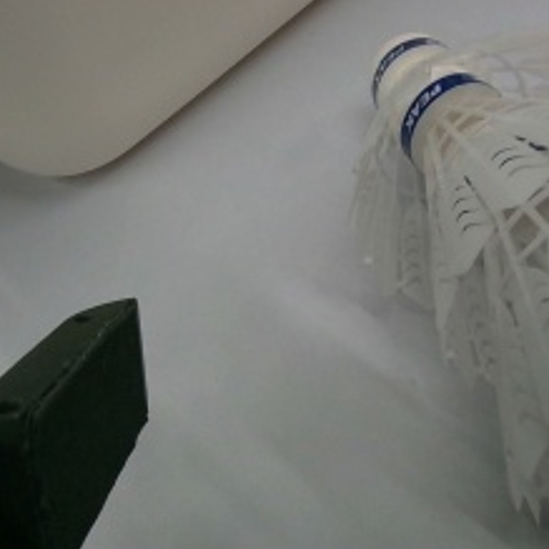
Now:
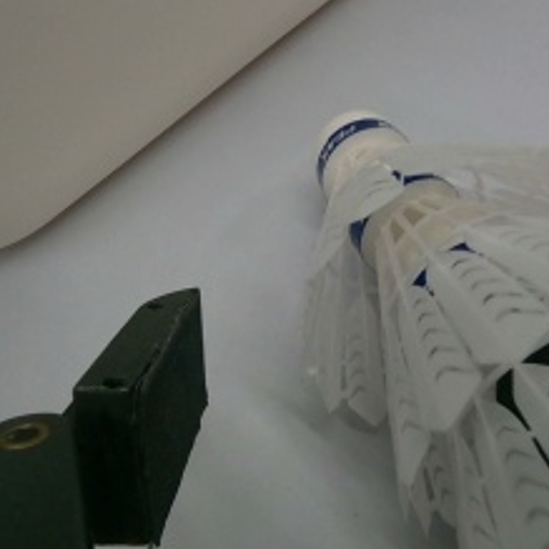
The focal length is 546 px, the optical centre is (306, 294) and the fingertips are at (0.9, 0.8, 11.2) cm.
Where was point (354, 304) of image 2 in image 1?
[410, 209]
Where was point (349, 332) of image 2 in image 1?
[405, 232]
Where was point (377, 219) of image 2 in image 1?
[423, 126]
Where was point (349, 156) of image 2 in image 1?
[398, 73]
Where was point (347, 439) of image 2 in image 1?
[404, 321]
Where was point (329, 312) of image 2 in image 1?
[385, 213]
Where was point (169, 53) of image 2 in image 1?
out of view
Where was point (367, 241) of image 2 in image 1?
[416, 149]
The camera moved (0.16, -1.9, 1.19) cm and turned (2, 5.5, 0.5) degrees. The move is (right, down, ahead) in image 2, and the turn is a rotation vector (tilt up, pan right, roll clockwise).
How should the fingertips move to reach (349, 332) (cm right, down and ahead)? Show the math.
Same point in image 1: (405, 232)
Lens distortion: small
Without the rotation = (405, 232) rotated by (-2, -5.5, -0.5) degrees = (351, 251)
Parallax in y = 251 − 332 = -81 px
Pixels from centre = 251 − 294 = -43 px
Depth = (focal length × move down − pixels from centre × move ahead) / parallax = (546 × (-1.9) − (-43) × 1.19) / (-81) = (-1037.4 − (-51.17)) / (-81) = -986.23 / (-81) = 12.2 cm
Right of the camera = (x − centre x) × depth / focal length = (349 − 306) × 12.2 / 546 = 1.0 cm
Down from the camera = (y − centre y) × depth / focal length = (332 − 294) × 12.2 / 546 = 0.8 cm
From the fingertips = (right, down, depth) − fingertips = (1.0, 0.8, 12.2) − (0.9, 0.8, 11.2) = (0.1, 0.0, 1.0) cm
Between the fingers? maybe
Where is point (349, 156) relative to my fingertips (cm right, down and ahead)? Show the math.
Same point in image 1: (398, 73)
Lens distortion: small
Without the rotation = (398, 73) rotated by (-2, -5.5, -0.5) degrees = (342, 97)
Parallax in y = 97 − 156 = -59 px
Pixels from centre = 97 − 294 = -197 px
Depth = (focal length × move down − pixels from centre × move ahead) / parallax = (546 × (-1.9) − (-197) × 1.19) / (-59) = (-1037.4 − (-234.43)) / (-59) = -802.97 / (-59) = 13.6 cm
Right of the camera = (x − centre x) × depth / focal length = (349 − 306) × 13.6 / 546 = 1.1 cm
Down from the camera = (y − centre y) × depth / focal length = (156 − 294) × 13.6 / 546 = -3.4 cm
From the fingertips = (right, down, depth) − fingertips = (1.1, -3.4, 13.6) − (0.9, 0.8, 11.2) = (0.2, -4.2, 2.4) cm
Between the fingers? no
